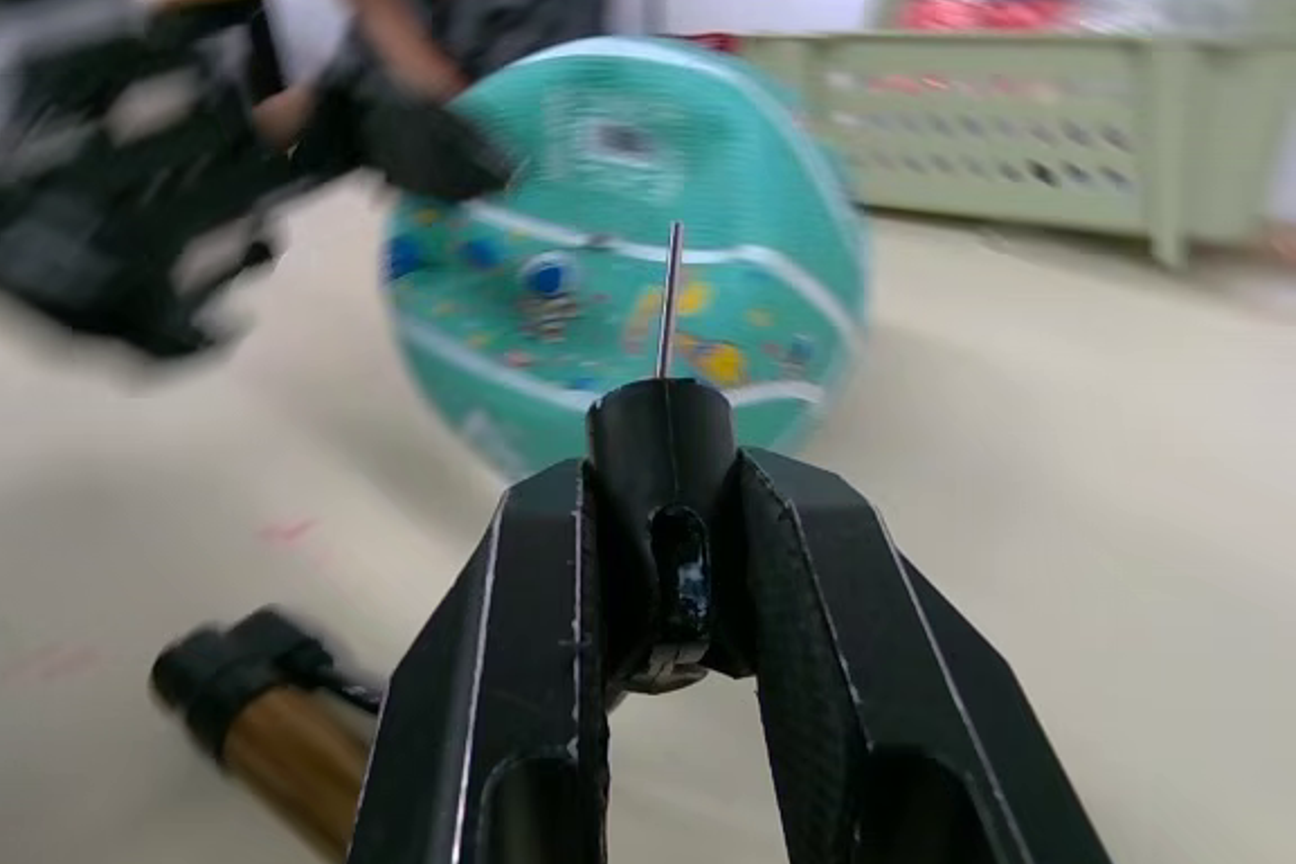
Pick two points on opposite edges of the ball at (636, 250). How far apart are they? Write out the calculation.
Real size ≈ 16.1 cm
Endpoints: (390, 274), (863, 228)
Size in the image = sqrt((863 - 390)^2 + (274 - 228)^2) = 475 px
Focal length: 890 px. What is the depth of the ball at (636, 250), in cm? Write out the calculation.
Distance = focal length * real size / size in the image = 890 * 16.1 / 475 = 30.2 cm
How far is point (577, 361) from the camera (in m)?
0.277
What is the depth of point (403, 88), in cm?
23.0
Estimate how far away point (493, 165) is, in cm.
21.5
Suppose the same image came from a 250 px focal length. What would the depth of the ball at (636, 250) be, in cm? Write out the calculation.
Distance = focal length * real size / size in the image = 250 * 16.1 / 475 = 8.5 cm
